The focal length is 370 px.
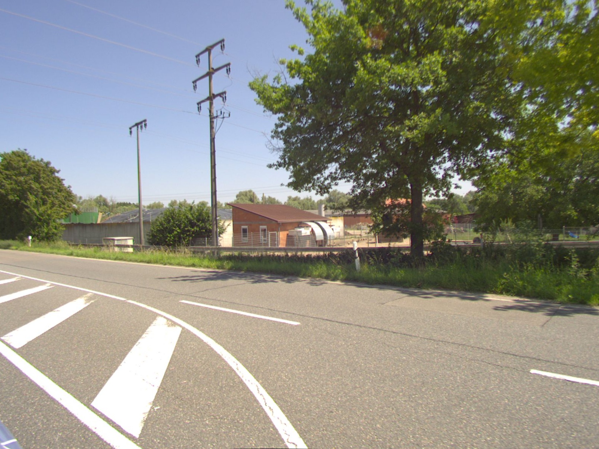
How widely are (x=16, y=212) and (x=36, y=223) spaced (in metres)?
3.59

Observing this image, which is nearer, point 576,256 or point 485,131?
point 576,256

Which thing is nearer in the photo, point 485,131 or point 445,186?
point 485,131

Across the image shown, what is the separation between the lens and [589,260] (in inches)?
380

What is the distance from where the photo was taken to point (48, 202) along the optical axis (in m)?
30.8

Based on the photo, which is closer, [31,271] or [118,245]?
[31,271]

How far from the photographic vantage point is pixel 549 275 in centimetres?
846

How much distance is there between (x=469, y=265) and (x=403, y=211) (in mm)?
6577

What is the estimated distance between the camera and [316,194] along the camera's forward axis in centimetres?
1781

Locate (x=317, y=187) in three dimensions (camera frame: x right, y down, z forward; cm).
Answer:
(86, -179, 1865)

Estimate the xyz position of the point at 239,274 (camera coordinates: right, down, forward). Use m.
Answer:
(-1.95, 1.57, 11.86)

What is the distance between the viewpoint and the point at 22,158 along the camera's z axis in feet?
111

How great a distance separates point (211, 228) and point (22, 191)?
17.9 meters

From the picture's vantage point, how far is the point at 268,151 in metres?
15.3

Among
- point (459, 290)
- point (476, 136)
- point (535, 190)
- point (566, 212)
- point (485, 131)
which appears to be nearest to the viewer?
point (459, 290)

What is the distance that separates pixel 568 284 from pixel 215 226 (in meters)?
24.5

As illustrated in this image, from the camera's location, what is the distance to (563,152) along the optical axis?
44.2 ft

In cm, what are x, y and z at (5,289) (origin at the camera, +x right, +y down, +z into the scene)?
(-767, 166, 926)

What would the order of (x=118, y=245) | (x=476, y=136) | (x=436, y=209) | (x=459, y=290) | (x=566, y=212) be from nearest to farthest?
(x=459, y=290)
(x=476, y=136)
(x=436, y=209)
(x=566, y=212)
(x=118, y=245)

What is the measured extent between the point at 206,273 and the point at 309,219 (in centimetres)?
3226

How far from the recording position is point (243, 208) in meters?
41.5

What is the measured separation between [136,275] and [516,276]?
1068cm

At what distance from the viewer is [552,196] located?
109ft
